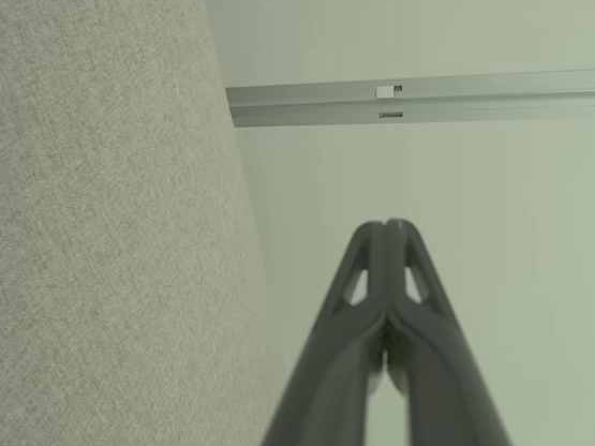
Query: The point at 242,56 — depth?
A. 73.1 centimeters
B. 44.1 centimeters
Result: A
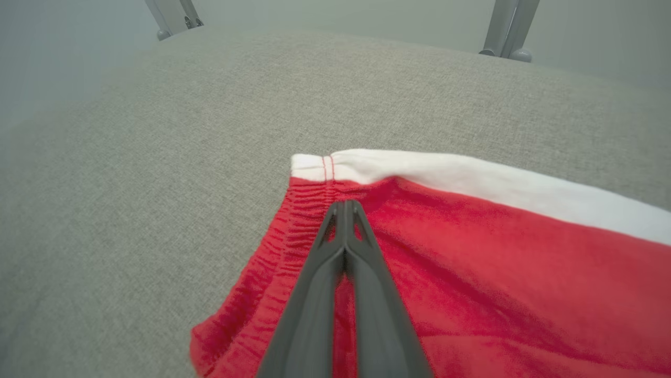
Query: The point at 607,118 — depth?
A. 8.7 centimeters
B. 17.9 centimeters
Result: B
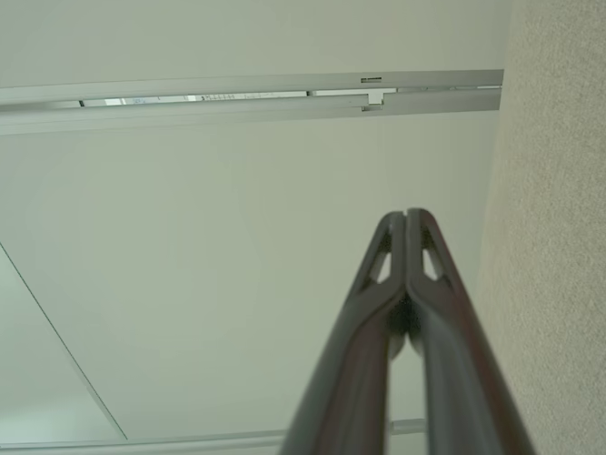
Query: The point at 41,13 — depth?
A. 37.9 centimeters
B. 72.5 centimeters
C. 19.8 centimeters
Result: B
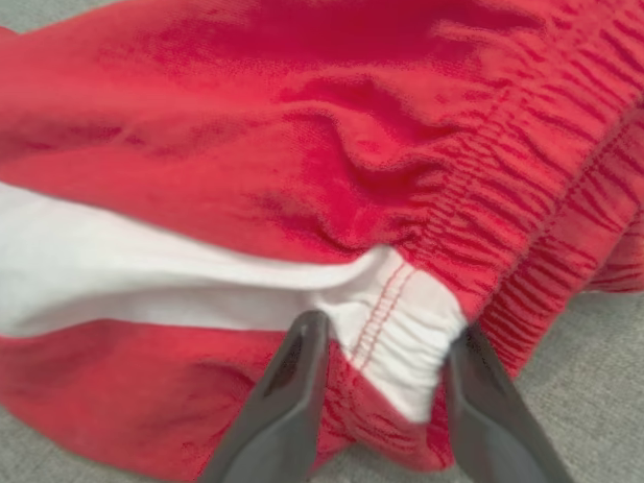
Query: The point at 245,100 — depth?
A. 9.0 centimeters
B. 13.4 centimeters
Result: B
